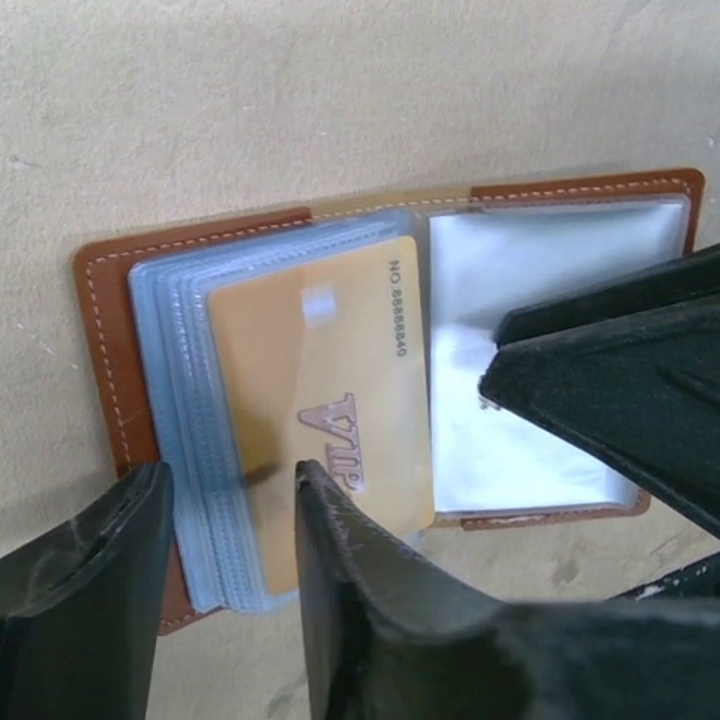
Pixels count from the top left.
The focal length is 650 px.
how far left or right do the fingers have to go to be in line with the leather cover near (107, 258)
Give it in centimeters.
2.7 cm left
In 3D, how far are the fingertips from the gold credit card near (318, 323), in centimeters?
4.0 cm
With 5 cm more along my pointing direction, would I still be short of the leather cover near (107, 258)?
no
